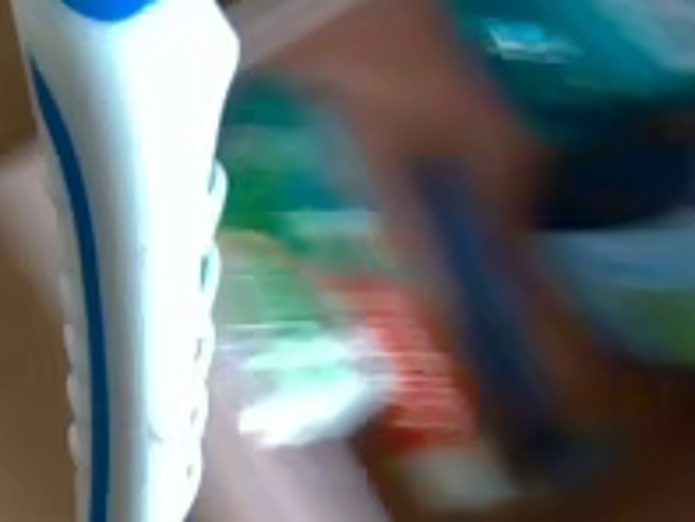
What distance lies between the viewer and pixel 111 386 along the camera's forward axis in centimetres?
7.6

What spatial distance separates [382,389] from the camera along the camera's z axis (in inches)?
14.01

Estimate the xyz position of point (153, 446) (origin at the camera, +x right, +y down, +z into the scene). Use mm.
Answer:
(-13, 13, 77)

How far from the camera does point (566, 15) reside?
0.329 m

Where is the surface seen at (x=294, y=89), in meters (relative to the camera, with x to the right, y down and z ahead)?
(-0.017, -0.051, 0.351)

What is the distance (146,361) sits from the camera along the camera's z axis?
0.075 meters

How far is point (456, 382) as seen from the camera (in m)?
0.377

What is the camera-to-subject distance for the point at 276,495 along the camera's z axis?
25.0 centimetres

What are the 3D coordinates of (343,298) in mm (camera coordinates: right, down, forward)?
(-3, 11, 348)

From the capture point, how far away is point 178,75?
71mm

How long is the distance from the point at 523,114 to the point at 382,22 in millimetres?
53

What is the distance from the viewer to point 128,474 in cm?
7.7

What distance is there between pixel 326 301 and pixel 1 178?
0.100 metres

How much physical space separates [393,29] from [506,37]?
4.1 centimetres

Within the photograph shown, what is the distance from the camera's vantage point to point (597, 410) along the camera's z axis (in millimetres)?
407
